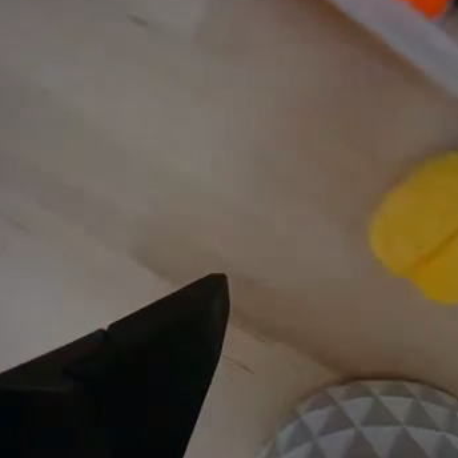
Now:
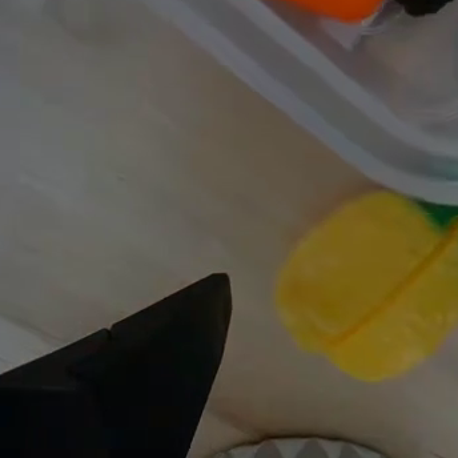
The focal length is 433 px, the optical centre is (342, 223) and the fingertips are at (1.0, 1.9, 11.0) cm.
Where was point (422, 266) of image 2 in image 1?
out of view
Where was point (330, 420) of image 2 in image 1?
[411, 361]
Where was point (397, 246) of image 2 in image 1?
out of view
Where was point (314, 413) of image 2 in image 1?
[395, 356]
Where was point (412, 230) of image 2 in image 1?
out of view
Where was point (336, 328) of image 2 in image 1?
[418, 254]
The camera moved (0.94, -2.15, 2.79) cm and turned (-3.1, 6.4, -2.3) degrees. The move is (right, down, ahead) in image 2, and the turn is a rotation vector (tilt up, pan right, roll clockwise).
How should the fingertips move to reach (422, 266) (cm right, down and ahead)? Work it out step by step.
In image 1: out of view, so can't triangulate
Depth by eye ~ 10.7 cm
Right of the camera = (x - centre x) * depth / focal length = (422 - 342) * 10.7 / 433 = 2.0 cm
Down from the camera = (y - centre y) * depth / focal length = (266 - 223) * 10.7 / 433 = 1.1 cm
From the fingertips = (right, down, depth) - fingertips = (2.0, 1.1, 10.7) - (1.0, 1.9, 11.0) = (1.0, -0.8, -0.3) cm
Is that point where the fingertips would close? yes
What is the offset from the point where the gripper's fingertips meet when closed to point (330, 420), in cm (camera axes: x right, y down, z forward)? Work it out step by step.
In image 1: (411, 361)
Lens distortion: small
Corrected for the turn = (411, 361) rotated by (3.1, -6.4, 2.3) degrees = (356, 336)
Disparity in y = 336 - 420 = -84 px
Pixels from centre = 336 - 223 = 113 px
Depth = (focal length * move down - pixels from centre * move ahead) / disparity = (433 * (-2.15) - 113 * 2.79) / (-84) = (-930.95 - 315.27) / (-84) = -1246.22 / (-84) = 14.8 cm
Right of the camera = (x - centre x) * depth / focal length = (330 - 342) * 14.8 / 433 = -0.4 cm
Down from the camera = (y - centre y) * depth / focal length = (420 - 223) * 14.8 / 433 = 6.7 cm
From the fingertips = (right, down, depth) - fingertips = (-0.4, 6.7, 14.8) - (1.0, 1.9, 11.0) = (-1.4, 4.8, 3.8) cm
Is that point where the fingertips would close? no
